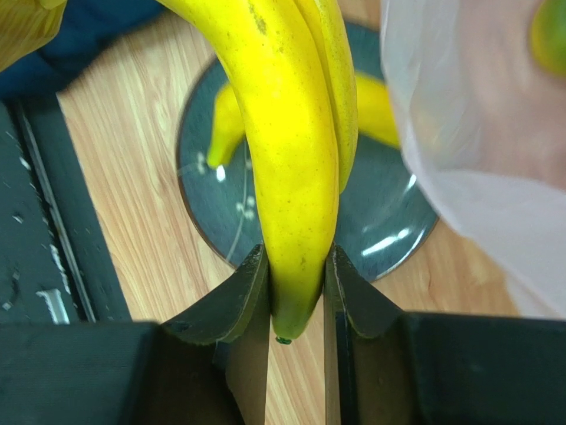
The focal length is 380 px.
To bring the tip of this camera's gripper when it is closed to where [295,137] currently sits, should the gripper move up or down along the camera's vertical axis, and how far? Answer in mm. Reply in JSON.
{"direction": "up", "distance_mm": 38}

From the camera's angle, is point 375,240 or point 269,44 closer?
point 269,44

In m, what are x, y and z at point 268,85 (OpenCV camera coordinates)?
(-0.004, -0.034, 0.102)

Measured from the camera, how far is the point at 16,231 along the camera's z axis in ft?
1.015

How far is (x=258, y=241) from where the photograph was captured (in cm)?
30.3

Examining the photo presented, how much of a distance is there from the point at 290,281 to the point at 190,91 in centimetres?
20.4

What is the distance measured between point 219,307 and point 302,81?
62mm

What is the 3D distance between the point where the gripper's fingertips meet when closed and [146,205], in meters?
0.201

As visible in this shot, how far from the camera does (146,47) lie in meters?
0.306

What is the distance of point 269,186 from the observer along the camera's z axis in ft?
0.379

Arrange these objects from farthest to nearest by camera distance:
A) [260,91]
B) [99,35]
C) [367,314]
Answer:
[99,35] > [260,91] > [367,314]

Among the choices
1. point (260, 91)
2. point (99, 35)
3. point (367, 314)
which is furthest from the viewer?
point (99, 35)

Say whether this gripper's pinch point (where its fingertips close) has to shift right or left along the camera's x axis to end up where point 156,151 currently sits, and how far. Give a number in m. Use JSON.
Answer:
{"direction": "left", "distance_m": 0.106}

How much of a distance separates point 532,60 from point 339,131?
0.289 meters

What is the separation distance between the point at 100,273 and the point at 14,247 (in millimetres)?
68

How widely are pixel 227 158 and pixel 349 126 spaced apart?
0.171 meters

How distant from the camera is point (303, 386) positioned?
325mm

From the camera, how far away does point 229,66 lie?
4.18 inches

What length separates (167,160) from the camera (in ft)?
1.022

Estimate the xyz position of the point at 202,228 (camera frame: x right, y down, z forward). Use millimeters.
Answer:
(-61, 12, 290)

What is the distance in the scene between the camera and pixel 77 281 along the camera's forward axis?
322 mm

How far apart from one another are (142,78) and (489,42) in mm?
287

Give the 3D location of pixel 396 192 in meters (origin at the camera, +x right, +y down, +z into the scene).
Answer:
(0.092, -0.016, 0.303)

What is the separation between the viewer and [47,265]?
0.312 meters

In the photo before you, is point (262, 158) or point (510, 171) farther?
point (510, 171)

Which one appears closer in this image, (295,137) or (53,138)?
(295,137)

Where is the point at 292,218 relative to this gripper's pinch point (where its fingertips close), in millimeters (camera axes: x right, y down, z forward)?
(-1, -15, -32)
